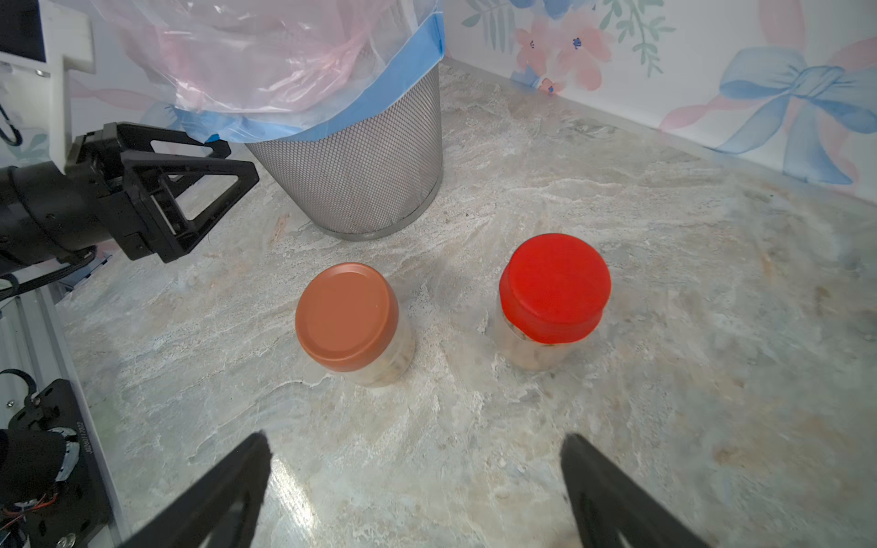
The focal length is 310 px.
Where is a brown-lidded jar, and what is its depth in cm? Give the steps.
Position in the image: (349, 317)
Edge pixels: (307, 353), (398, 305)
Size in the image = sqrt((398 - 307)^2 + (353 - 305)^2) = 103 px
True size: about 7.7 cm
Depth = focal length * true size / size in the image = 310 * 7.7 / 103 = 23.2 cm
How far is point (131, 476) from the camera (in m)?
0.329
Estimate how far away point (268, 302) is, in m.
0.397
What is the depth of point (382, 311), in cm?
24.1
